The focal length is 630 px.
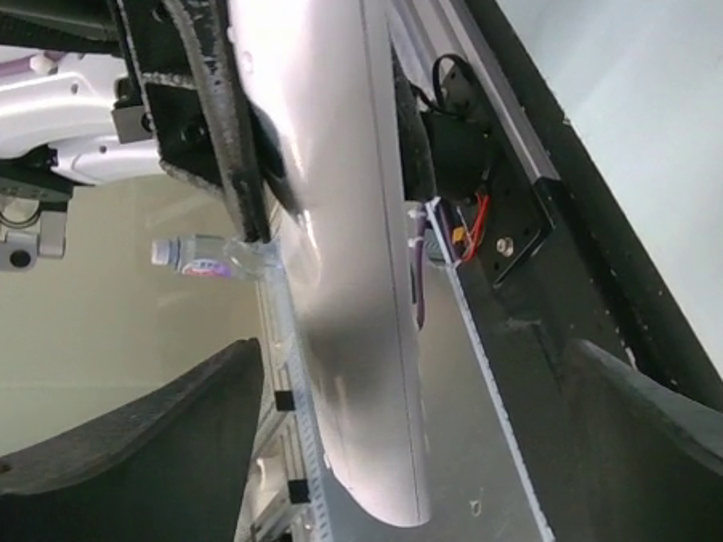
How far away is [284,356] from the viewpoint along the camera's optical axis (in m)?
0.88

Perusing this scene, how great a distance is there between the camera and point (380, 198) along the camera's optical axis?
10.6 cm

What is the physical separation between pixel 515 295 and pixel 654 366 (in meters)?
0.13

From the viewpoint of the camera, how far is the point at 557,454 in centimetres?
39.9

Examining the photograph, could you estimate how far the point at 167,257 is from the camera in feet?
2.64

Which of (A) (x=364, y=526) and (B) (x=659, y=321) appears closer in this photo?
(B) (x=659, y=321)

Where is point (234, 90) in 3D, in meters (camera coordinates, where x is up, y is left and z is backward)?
(0.031, 0.021, -0.110)

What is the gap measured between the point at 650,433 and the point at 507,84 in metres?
0.44

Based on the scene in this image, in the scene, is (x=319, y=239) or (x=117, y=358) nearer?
(x=319, y=239)

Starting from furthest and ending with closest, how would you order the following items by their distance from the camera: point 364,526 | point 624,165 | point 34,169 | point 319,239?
point 364,526 → point 34,169 → point 624,165 → point 319,239

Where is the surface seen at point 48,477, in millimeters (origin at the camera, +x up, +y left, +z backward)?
(-23, 35, -73)

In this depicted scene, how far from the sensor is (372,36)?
0.09 metres

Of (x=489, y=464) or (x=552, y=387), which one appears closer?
(x=552, y=387)

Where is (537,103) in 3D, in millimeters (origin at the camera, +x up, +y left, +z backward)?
(125, -131, -457)

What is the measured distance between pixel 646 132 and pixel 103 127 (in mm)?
318

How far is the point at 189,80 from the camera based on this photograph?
0.534ft

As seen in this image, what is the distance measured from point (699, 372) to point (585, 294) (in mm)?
90

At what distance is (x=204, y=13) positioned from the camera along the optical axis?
118mm

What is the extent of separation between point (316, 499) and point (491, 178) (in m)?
0.46

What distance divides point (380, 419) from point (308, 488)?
2.246 ft

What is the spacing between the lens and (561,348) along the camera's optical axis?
40.5cm

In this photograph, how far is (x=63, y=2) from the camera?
0.23 m

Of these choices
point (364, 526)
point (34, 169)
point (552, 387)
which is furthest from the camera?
point (364, 526)
